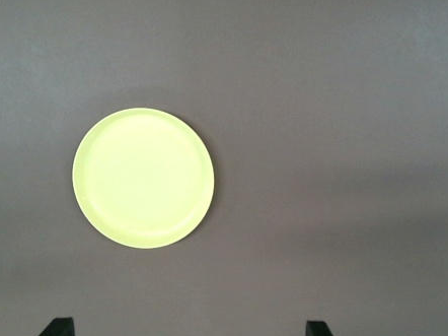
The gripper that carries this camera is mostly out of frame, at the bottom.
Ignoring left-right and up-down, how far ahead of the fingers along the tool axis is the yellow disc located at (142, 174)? About 37.2 cm along the axis.
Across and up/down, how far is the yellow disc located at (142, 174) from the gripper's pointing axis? It's 9.1 cm left and 3.4 cm up.
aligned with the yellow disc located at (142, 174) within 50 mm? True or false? False
